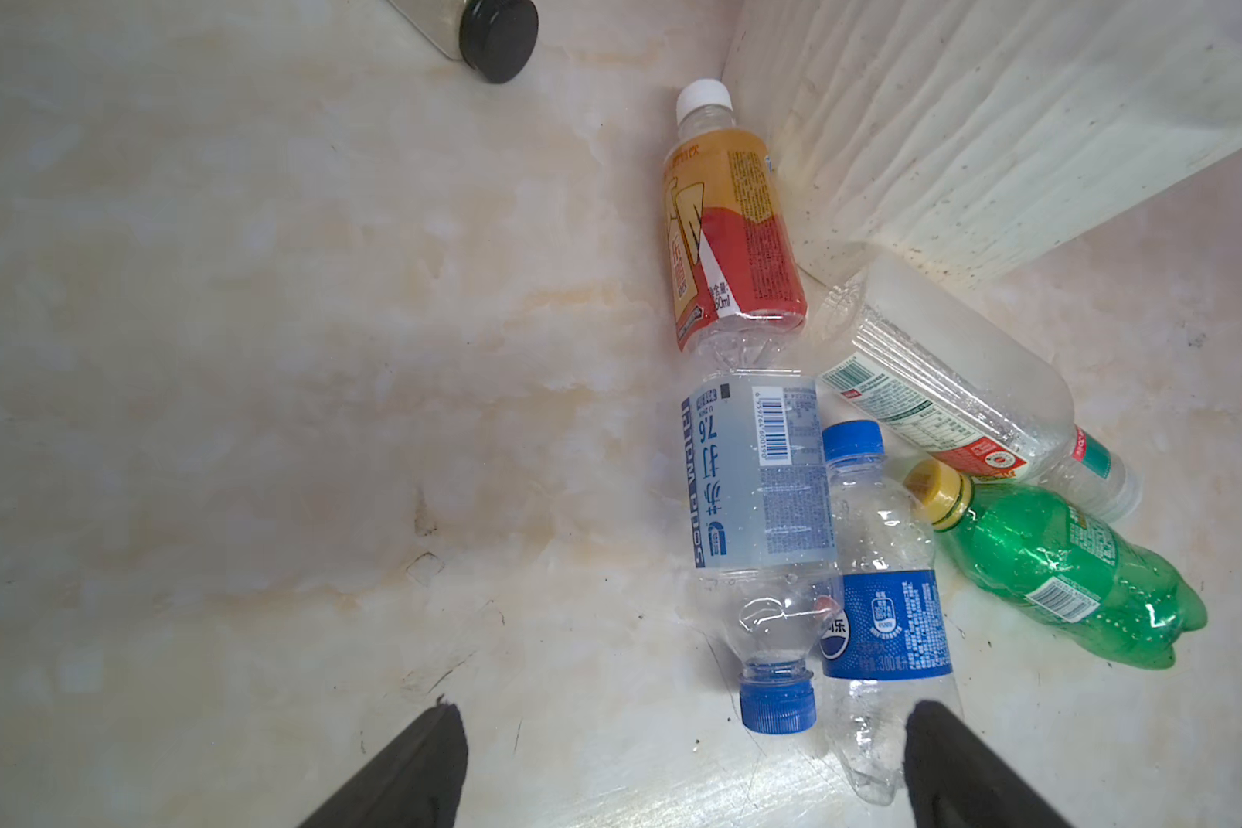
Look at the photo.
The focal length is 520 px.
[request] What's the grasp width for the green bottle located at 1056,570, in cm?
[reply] Around 5.1 centimeters.
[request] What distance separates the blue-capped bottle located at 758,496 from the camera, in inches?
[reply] Around 8.2 inches.
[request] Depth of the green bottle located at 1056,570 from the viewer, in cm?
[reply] Around 24.5 centimeters.
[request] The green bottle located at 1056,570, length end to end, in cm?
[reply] Around 14.9 centimeters.
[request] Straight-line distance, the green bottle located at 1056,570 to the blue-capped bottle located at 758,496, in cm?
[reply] Around 15.5 centimeters.
